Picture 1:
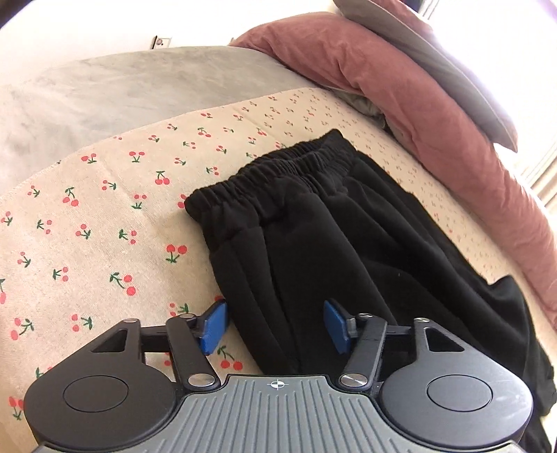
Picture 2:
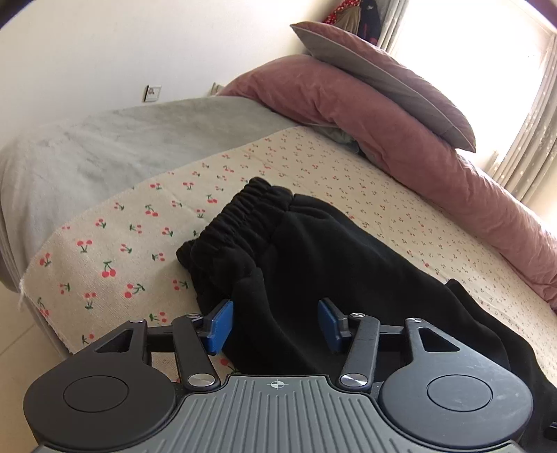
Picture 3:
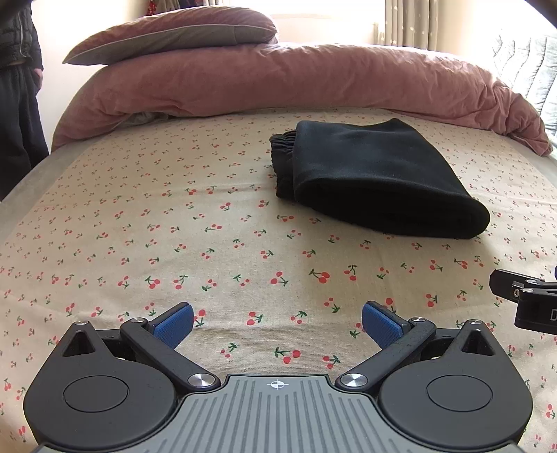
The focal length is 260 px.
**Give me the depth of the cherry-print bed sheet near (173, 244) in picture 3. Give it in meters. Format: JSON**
{"estimate_m": 0.258}

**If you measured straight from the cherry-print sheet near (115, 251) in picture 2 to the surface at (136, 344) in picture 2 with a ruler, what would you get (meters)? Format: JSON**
{"estimate_m": 0.150}

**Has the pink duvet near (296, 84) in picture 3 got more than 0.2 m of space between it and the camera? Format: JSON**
{"estimate": true}

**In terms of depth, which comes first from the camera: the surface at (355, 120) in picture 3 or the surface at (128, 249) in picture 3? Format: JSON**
{"estimate": "surface at (128, 249) in picture 3"}

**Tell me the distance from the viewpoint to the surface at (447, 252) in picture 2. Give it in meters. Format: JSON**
{"estimate_m": 0.457}

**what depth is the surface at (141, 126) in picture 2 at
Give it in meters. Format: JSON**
{"estimate_m": 0.347}

